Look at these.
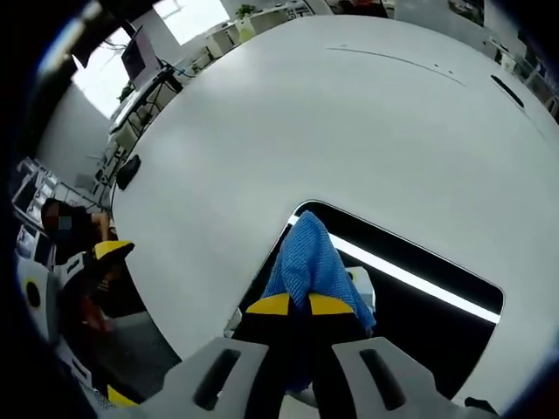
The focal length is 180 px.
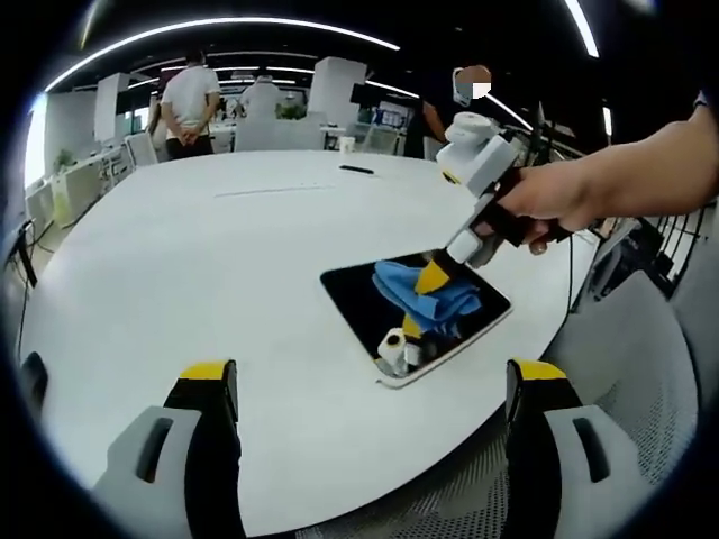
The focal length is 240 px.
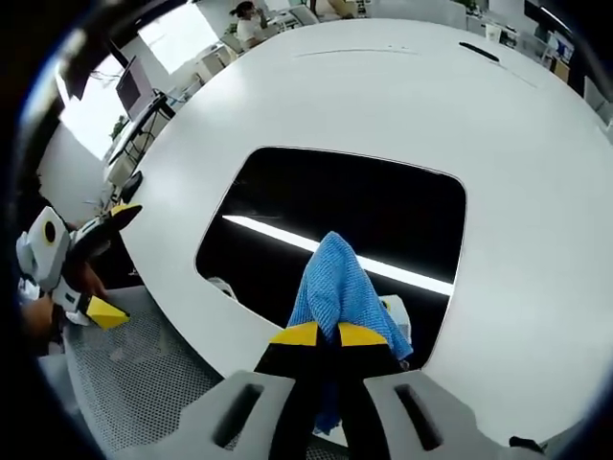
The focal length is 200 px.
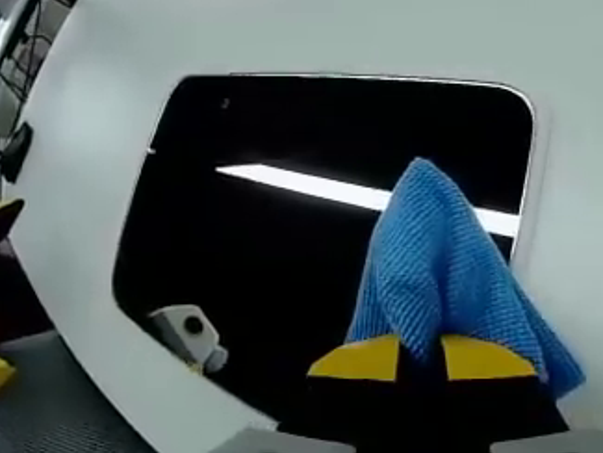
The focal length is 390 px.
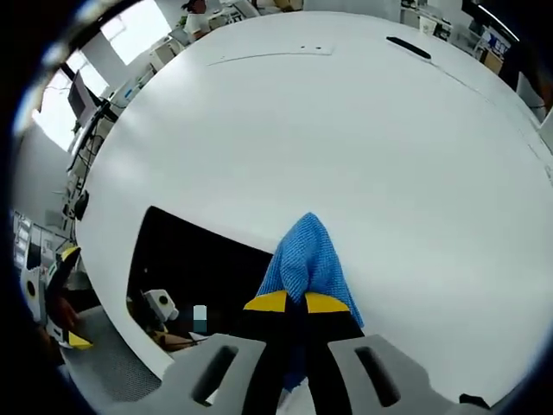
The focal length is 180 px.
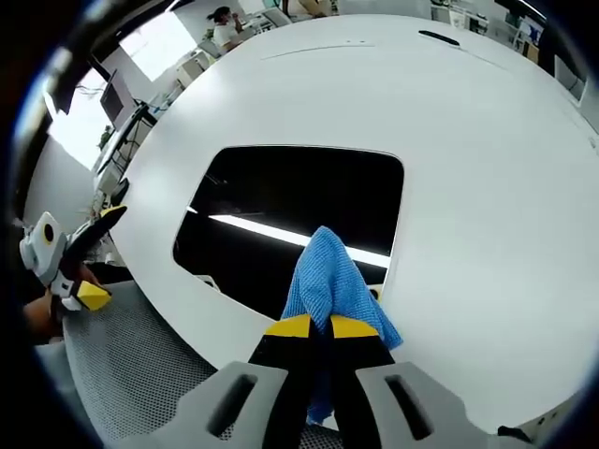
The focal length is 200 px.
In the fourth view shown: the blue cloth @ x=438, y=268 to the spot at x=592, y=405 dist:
79 millimetres
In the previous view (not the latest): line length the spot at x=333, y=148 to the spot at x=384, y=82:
172 millimetres
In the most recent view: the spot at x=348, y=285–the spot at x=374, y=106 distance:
201 millimetres
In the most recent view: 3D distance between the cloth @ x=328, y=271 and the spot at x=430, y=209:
97 millimetres
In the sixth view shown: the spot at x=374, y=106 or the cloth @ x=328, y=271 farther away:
the spot at x=374, y=106
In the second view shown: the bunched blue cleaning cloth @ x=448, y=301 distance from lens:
245 millimetres
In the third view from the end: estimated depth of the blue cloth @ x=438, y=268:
105 millimetres
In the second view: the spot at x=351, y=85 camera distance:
3689 millimetres
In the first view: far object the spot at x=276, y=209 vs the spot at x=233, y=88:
the spot at x=233, y=88
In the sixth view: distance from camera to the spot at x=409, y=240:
131 millimetres
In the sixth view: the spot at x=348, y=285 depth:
108 millimetres
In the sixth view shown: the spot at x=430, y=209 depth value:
134 millimetres
